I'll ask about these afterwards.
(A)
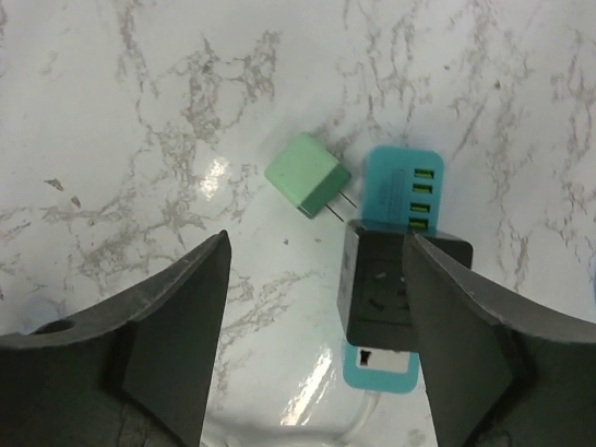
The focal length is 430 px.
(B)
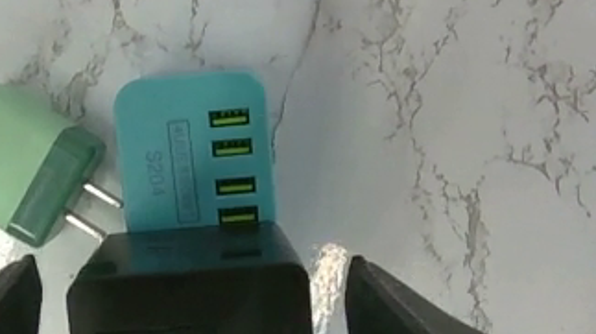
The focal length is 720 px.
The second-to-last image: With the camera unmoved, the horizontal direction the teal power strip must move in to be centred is left.
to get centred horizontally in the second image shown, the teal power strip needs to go right.
